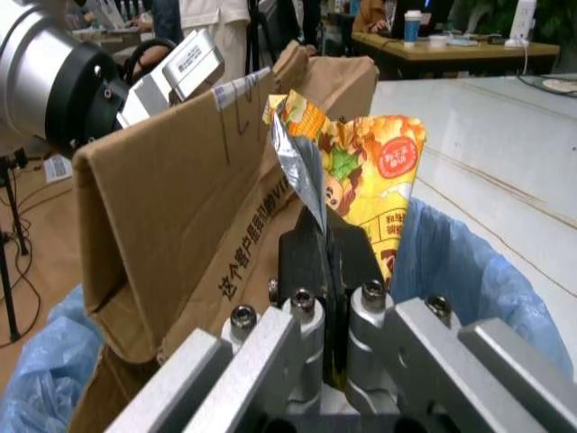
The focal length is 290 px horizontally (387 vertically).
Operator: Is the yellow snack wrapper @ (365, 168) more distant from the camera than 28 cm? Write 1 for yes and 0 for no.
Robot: 0
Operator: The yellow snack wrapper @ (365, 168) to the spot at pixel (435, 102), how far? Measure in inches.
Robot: 23.4 in
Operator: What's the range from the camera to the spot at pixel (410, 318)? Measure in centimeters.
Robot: 7.3 cm
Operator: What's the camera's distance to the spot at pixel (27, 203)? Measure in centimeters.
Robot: 199.2 cm
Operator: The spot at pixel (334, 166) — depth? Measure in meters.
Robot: 0.135 m
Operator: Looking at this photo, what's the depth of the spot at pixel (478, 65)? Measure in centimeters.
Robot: 142.9 cm
